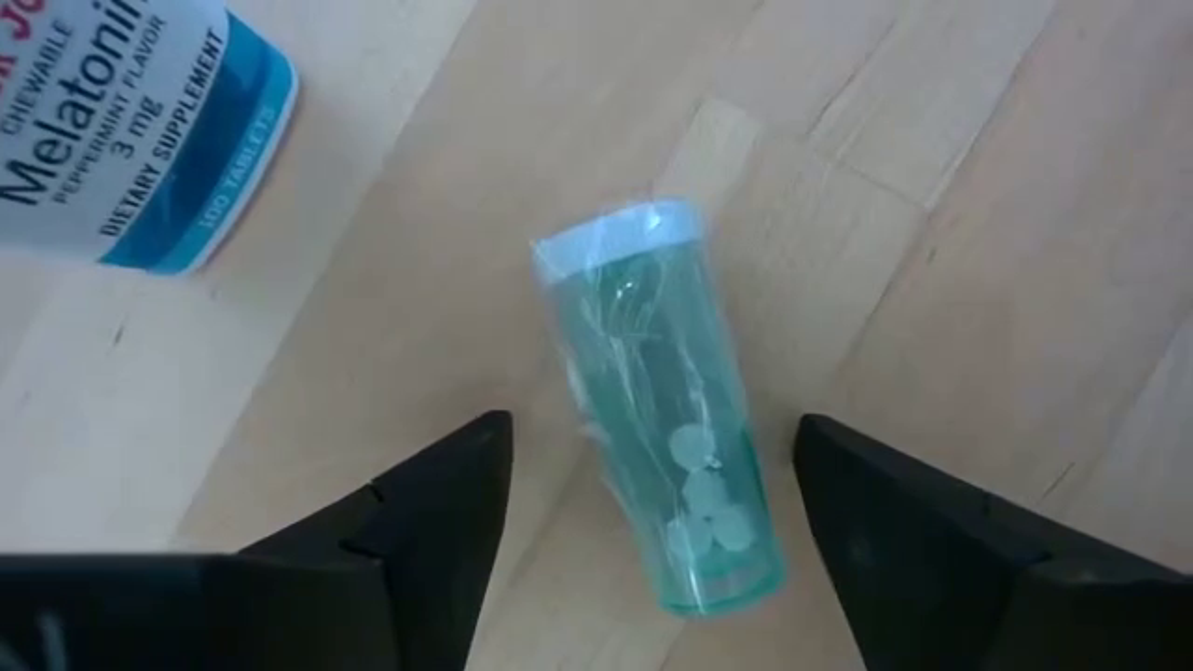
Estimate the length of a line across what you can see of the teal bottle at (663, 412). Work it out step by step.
Actual size ≈ 2.8 cm
Opposite edges: (590, 434), (742, 390)
Size in pixels = sqrt((742 - 590)^2 + (434 - 390)^2) = 158 px
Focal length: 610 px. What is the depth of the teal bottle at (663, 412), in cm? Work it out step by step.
Distance from the camera = focal length * actual size / size in pixels = 610 * 2.8 / 158 = 10.8 cm
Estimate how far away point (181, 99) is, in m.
0.089
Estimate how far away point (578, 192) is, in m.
0.112
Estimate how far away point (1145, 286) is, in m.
0.105
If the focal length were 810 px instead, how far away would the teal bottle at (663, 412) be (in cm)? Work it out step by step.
Distance from the camera = focal length * actual size / size in pixels = 810 * 2.8 / 158 = 14.4 cm
